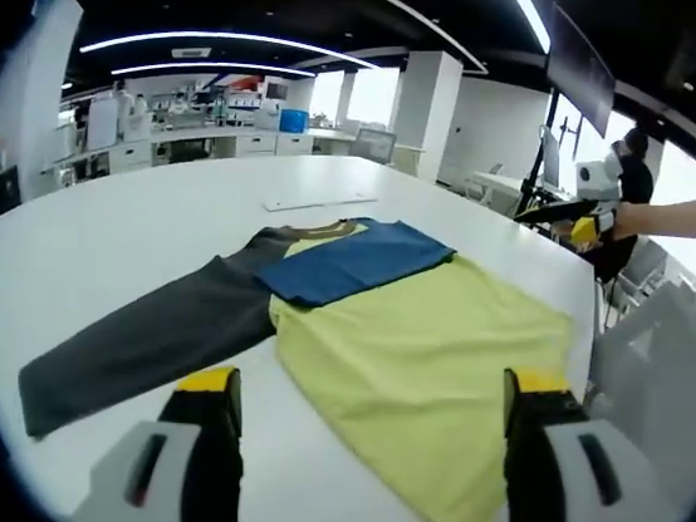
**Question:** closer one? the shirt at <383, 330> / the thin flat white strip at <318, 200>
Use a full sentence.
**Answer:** Comparing the shirt at <383, 330> with the thin flat white strip at <318, 200>, the nearer to the camera is the shirt.

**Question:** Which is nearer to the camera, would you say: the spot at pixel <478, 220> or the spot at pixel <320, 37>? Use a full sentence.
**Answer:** Between the spot at pixel <478, 220> and the spot at pixel <320, 37>, the one closer to the camera is the spot at pixel <478, 220>.

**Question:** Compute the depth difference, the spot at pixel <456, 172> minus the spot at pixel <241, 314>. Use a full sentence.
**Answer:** Seen from the camera, the spot at pixel <456, 172> lies further off than the spot at pixel <241, 314> by about 4.573 m.

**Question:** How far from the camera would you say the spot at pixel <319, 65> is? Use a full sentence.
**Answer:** The range from the camera to the spot at pixel <319, 65> is 5.780 m.

